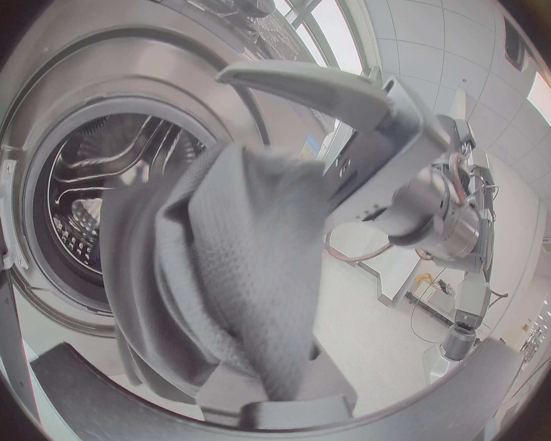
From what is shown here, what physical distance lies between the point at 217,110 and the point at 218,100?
13mm

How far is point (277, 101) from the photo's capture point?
200mm

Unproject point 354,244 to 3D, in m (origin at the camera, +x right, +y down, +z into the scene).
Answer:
(1.151, 0.341, 2.092)

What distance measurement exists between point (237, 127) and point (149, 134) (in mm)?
303

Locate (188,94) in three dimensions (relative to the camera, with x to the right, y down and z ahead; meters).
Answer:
(-0.098, -0.143, 0.130)

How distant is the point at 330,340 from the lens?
2.231 ft

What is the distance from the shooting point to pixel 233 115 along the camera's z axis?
0.586 feet

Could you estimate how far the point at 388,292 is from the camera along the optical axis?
1.332 metres

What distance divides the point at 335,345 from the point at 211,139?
99.4 centimetres

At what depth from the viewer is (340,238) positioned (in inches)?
86.06

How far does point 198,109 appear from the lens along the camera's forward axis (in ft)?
0.480

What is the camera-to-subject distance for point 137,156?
295 millimetres

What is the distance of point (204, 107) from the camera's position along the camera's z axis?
151 mm

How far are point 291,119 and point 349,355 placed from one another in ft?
3.358

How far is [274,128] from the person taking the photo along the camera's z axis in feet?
0.739

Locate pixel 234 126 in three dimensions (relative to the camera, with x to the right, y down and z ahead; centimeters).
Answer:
(-5.6, -13.0, 18.9)
